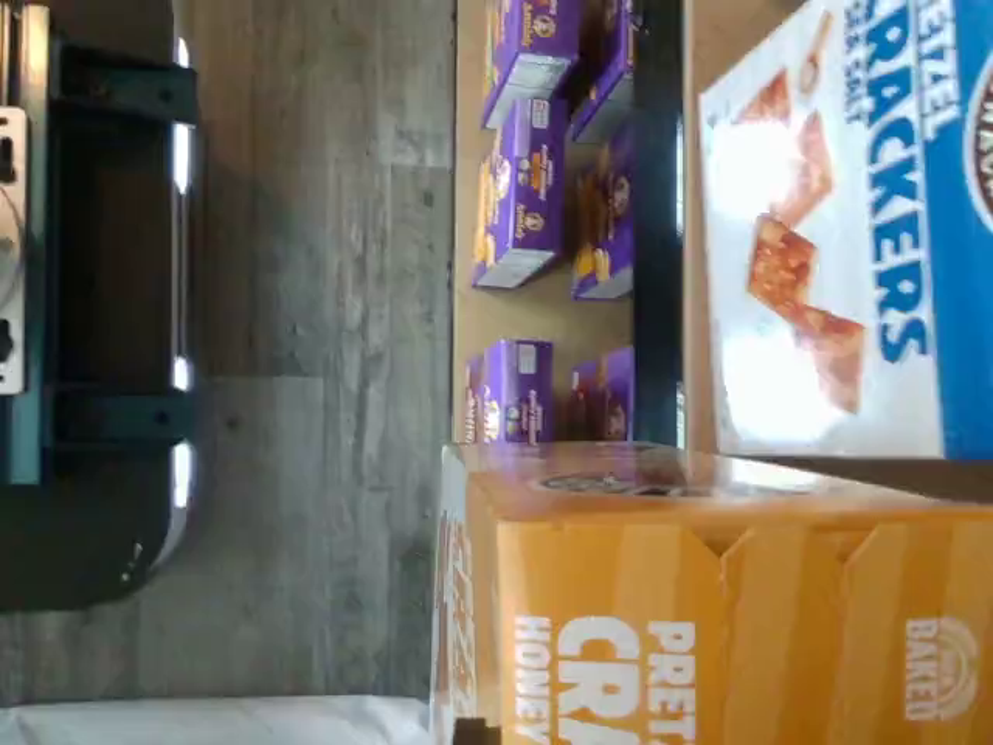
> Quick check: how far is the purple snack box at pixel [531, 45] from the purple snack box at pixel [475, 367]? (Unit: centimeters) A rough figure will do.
31
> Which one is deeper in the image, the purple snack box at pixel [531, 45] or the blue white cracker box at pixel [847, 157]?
purple snack box
